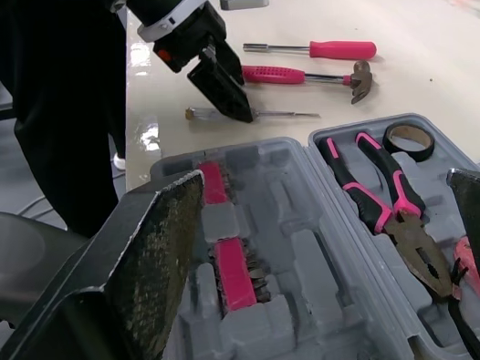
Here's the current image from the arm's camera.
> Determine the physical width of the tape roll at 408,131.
It's about 4.3 cm across.
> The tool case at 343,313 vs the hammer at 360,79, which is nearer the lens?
the tool case
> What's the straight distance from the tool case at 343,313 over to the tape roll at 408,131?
My estimate is 18.1 cm.
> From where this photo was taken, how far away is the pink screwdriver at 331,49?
45.4 cm or so.
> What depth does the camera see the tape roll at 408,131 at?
It's about 31.9 cm away.
